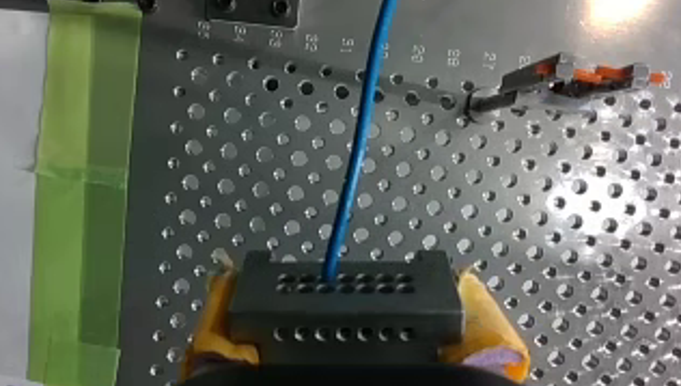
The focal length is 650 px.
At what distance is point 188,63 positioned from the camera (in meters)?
0.362

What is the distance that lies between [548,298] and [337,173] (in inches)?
5.61

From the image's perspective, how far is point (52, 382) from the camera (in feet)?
1.223

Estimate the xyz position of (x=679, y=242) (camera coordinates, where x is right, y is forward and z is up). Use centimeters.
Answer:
(19.5, 37.7, -2.9)

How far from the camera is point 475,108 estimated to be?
0.366m

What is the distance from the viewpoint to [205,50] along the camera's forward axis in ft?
1.188

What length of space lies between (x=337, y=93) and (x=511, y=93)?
13.6 centimetres

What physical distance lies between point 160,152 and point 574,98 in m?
0.224

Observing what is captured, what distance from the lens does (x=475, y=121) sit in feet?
1.208

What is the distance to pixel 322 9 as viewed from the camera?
36.3cm

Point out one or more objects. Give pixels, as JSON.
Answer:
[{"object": "blue cable", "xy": [356, 154]}, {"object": "clip post", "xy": [567, 83]}, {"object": "dark connector", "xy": [343, 290]}]

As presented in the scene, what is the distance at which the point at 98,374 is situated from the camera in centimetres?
37.3

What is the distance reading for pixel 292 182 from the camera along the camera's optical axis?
368 millimetres

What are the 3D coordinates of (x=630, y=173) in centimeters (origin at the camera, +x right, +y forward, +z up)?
(16.6, 37.4, 1.1)

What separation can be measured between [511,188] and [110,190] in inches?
8.96
